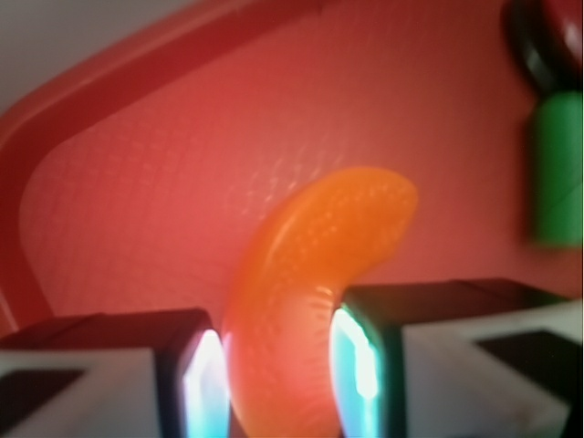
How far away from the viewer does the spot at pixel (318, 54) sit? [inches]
Roughly 5.5 in from the viewpoint.
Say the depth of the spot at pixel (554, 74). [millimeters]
Somewhere near 126 mm.
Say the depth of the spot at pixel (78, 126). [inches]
5.2 in, roughly.
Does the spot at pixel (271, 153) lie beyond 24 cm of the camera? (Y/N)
N
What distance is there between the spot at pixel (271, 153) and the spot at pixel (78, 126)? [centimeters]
approx 8.9 cm
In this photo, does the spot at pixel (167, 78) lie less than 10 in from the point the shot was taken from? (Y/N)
Y
